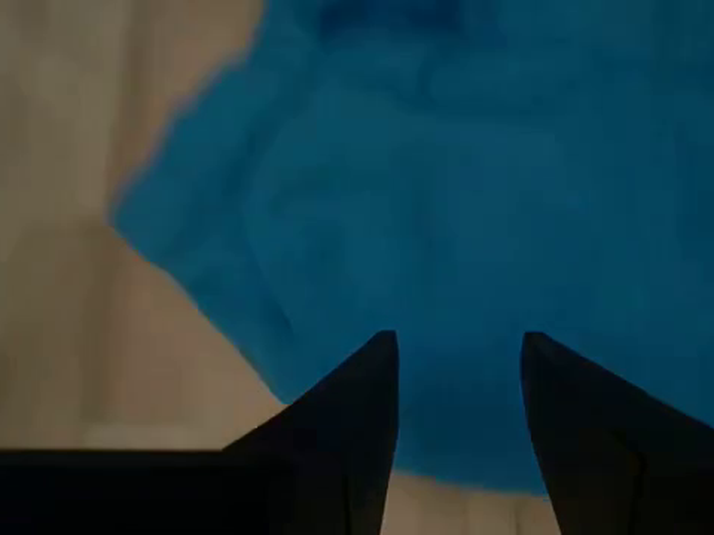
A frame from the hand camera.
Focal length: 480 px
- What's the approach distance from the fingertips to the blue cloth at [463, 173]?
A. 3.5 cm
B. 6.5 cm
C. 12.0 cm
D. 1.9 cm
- B
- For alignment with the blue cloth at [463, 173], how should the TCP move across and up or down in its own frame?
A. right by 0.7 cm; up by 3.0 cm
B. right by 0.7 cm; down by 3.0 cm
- A
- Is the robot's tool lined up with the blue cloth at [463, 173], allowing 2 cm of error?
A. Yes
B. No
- B
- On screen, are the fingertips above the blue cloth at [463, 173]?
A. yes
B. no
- B
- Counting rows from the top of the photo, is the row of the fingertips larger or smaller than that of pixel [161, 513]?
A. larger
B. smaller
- B
